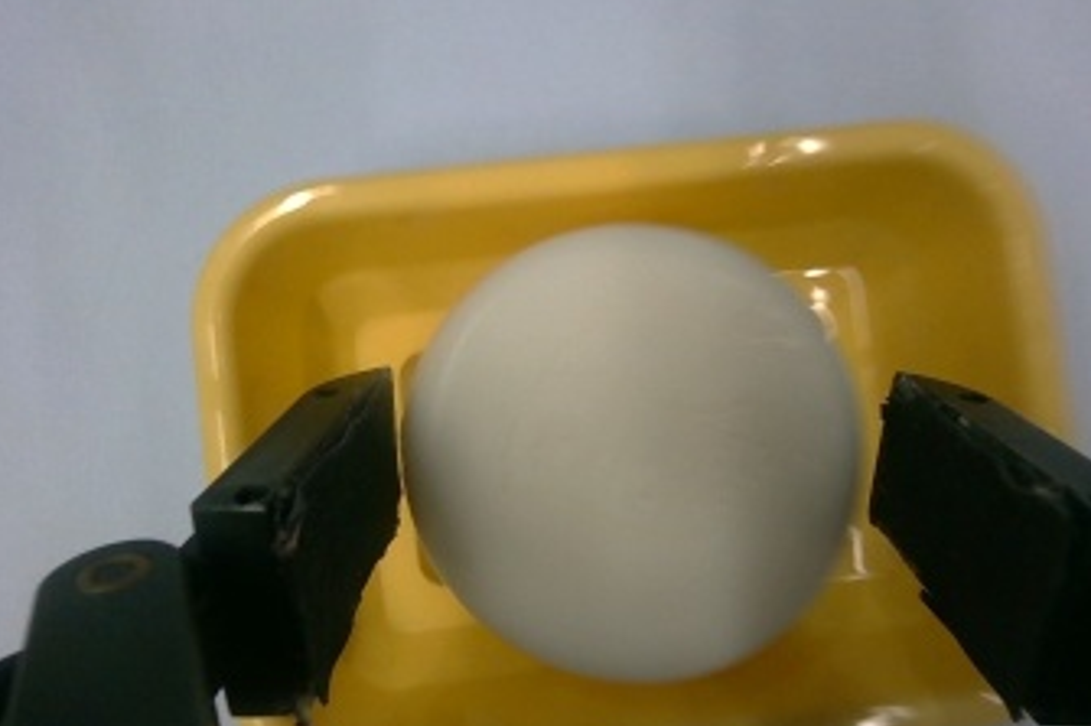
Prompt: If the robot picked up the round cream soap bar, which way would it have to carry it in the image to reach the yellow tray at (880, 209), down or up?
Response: up

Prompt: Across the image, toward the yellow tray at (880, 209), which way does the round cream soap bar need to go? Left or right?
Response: right

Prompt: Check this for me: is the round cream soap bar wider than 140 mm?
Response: Nope.

